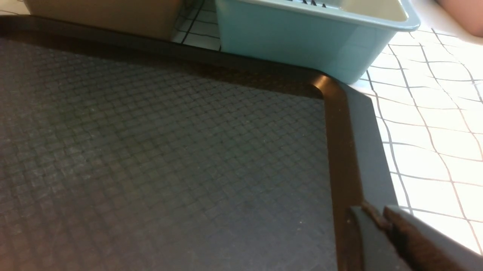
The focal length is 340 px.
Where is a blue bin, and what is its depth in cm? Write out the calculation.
Position in the image: (302, 41)
Edges: (221, 42), (388, 42)
Size in pixels = 388 - 221 = 167 px
Physical size ~ 16.5 cm
Depth = focal length * physical size / size in pixels = 340 * 16.5 / 167 = 33.6 cm
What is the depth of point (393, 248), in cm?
9.3
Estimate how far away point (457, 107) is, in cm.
36.0
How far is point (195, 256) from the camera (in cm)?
20.1
